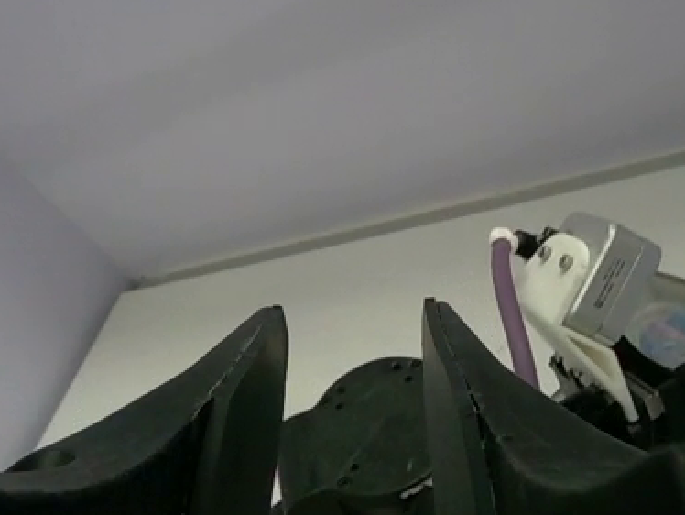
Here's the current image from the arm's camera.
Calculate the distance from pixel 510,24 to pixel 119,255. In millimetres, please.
720
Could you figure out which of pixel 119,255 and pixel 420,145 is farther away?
pixel 119,255
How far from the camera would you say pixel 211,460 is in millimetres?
82
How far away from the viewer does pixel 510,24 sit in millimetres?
664
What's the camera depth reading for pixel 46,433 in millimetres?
975
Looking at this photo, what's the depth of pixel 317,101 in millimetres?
795
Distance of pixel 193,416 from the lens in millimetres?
89
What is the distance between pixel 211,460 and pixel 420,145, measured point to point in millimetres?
748
